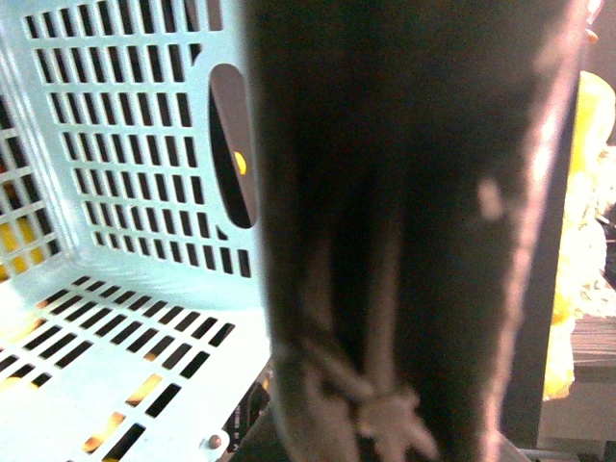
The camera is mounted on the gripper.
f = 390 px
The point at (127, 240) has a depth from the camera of 0.322 m.
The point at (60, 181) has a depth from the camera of 0.311 m.
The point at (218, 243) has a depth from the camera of 0.286 m.
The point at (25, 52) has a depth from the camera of 0.267 m.
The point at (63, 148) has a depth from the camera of 0.297 m.
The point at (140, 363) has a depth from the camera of 0.244 m.
